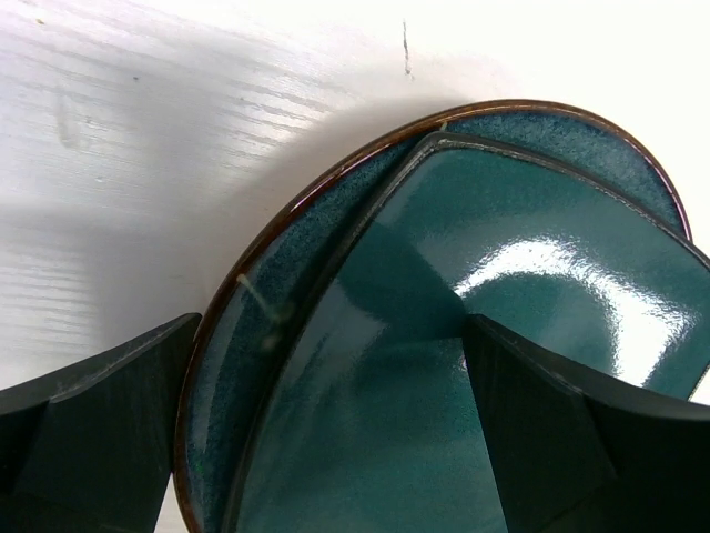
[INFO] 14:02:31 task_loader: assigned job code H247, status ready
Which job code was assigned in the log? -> The log shows that job code H247 was assigned.
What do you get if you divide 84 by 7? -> 12
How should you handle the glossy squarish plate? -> I should grip its edge gently and keep it level, since its glossy surface could be slippery and might chip.
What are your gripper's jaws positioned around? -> The edges of two stacked plates.
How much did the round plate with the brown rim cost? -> I can't tell its price from a photo.
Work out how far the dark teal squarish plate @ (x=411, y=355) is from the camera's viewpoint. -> Close to 0.134m.
